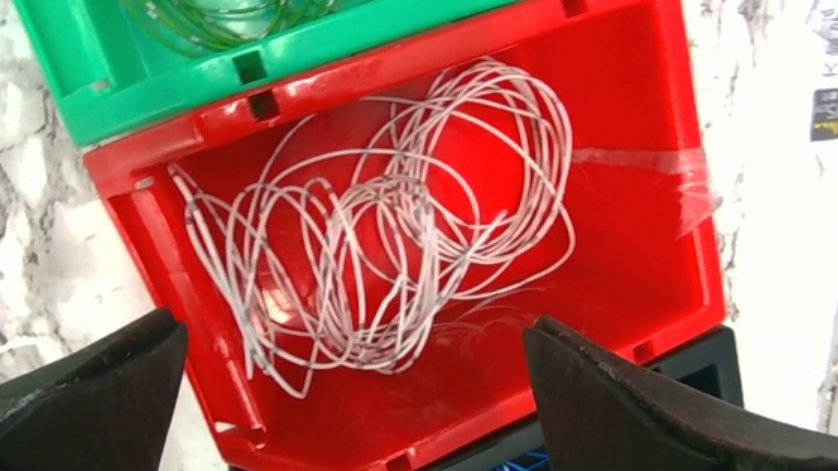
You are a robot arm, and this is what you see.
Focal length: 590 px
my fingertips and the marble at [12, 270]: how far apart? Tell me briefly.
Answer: 0.142 m in a straight line.
